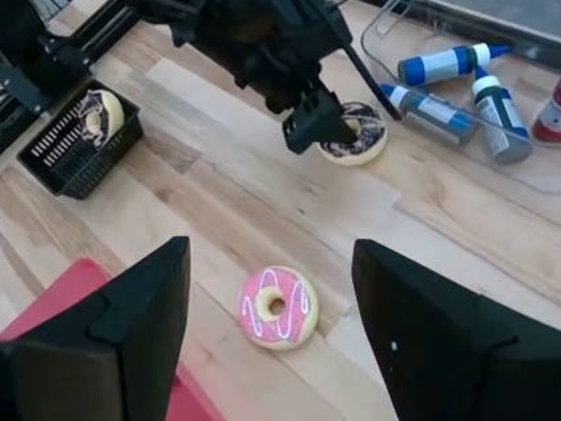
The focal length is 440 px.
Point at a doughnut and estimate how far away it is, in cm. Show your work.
Location: (277, 305)
Endpoints: (278, 267), (278, 349)
Size in the image = 349 - 267 = 82 px
Actual size: about 7.9 cm
Depth = focal length * actual size / size in the image = 440 * 7.9 / 82 = 42.4 cm
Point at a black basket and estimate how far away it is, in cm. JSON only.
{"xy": [63, 160], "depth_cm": 63.5}
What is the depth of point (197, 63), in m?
0.662
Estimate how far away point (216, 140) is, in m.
0.583
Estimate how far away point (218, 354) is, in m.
0.453
